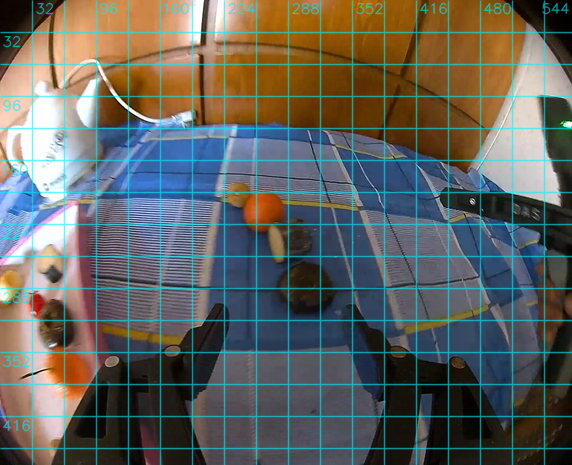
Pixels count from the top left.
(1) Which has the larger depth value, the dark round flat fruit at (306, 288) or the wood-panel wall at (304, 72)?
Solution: The wood-panel wall.
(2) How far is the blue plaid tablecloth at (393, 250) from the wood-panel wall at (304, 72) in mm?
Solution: 347 mm.
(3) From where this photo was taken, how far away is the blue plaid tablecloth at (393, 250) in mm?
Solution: 229 mm.
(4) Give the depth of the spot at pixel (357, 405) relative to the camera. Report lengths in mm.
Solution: 129 mm.
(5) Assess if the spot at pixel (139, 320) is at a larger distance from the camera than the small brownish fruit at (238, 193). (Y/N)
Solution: N.
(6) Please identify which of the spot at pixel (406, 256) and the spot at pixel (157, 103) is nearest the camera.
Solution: The spot at pixel (406, 256).
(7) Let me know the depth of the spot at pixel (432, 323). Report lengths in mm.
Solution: 178 mm.
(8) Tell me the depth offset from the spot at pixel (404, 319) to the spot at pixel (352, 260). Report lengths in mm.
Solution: 34 mm.
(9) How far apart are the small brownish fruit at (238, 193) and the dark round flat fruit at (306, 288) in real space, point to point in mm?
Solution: 120 mm.
